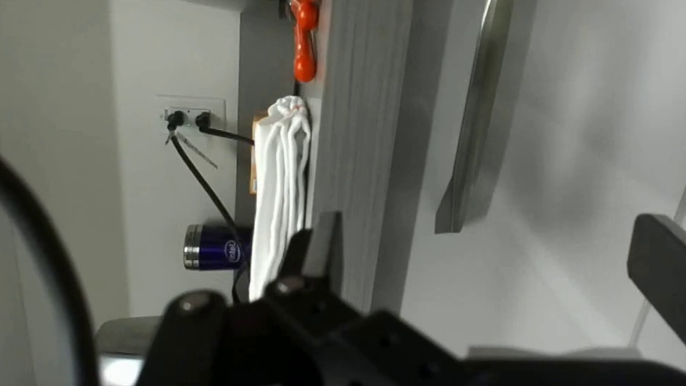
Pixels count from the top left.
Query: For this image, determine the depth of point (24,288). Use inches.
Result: 38.1 in
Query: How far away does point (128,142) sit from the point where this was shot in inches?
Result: 35.4 in
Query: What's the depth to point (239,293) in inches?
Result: 40.7 in
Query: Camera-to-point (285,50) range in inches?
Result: 34.4 in
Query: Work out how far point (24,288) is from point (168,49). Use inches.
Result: 19.3 in
